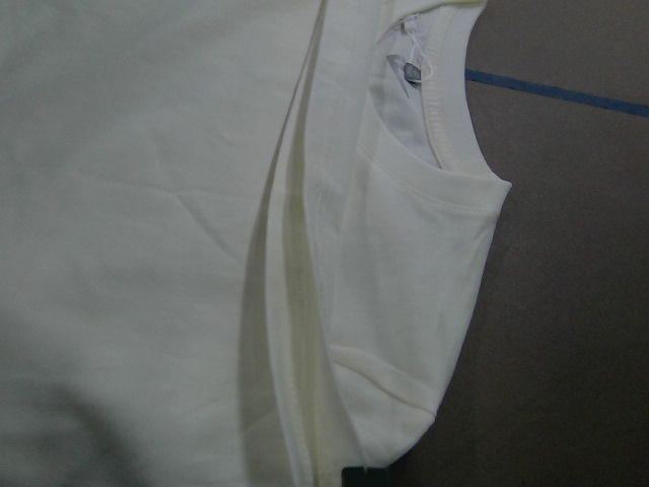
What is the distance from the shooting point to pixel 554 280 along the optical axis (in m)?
0.237

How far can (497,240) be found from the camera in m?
0.247

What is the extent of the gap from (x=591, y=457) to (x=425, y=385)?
0.247 ft

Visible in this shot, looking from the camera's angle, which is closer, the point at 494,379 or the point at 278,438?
the point at 278,438

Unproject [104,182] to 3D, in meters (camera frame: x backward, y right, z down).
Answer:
(-0.237, -0.112, -0.030)

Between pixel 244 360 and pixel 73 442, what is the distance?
2.79 inches

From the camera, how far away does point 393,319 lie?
216 mm

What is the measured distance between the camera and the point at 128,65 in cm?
27.7

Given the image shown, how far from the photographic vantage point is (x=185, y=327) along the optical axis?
0.204 metres

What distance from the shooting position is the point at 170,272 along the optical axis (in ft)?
0.710

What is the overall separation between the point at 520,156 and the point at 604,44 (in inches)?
5.46

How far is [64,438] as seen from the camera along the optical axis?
0.589 ft

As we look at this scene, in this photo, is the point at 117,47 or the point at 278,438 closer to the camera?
the point at 278,438

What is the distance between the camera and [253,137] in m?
0.261

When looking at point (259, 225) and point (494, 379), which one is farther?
point (259, 225)

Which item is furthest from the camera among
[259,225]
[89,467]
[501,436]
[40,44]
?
[40,44]

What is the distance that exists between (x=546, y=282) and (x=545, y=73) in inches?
6.25

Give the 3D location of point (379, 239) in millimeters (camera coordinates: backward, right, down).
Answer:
(-236, 27, -1)

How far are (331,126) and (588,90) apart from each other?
0.586 ft

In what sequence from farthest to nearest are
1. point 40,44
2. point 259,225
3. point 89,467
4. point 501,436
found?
point 40,44 → point 259,225 → point 501,436 → point 89,467

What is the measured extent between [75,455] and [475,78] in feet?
0.980

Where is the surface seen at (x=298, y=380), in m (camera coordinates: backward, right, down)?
(-0.190, -0.011, 0.056)

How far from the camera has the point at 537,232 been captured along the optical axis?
0.823 feet
